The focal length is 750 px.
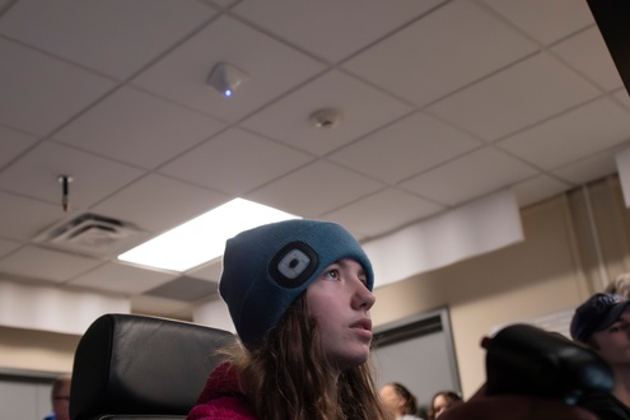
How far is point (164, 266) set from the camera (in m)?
5.51

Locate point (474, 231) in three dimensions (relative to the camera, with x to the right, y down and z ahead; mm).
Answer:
(1017, 146, 4984)

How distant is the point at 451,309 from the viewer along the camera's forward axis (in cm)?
562

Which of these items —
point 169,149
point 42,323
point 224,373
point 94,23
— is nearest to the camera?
point 224,373

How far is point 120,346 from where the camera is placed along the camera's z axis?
1294mm

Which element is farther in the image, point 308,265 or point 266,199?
point 266,199

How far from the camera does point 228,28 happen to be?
3059 millimetres

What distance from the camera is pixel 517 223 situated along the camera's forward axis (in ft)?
15.8

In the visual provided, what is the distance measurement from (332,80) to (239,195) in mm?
1186

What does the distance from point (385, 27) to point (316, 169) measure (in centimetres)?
124

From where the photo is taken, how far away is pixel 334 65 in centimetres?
340

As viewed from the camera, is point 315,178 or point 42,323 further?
point 42,323

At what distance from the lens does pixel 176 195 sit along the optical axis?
4.37 m

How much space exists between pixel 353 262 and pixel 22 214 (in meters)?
3.65

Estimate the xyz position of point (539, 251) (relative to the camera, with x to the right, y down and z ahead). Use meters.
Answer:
(1.52, 0.29, 5.29)

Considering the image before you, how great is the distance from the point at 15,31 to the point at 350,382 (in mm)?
2247

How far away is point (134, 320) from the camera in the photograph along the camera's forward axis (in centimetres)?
132

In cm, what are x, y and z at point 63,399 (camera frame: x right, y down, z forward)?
(-123, 92, 351)

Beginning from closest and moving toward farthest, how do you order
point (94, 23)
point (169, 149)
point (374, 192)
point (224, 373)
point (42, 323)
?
point (224, 373), point (94, 23), point (169, 149), point (374, 192), point (42, 323)

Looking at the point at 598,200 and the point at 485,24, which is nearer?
the point at 485,24

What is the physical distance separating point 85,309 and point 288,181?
2375mm

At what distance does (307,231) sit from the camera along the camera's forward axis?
119cm

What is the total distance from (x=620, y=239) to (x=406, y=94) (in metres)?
2.08
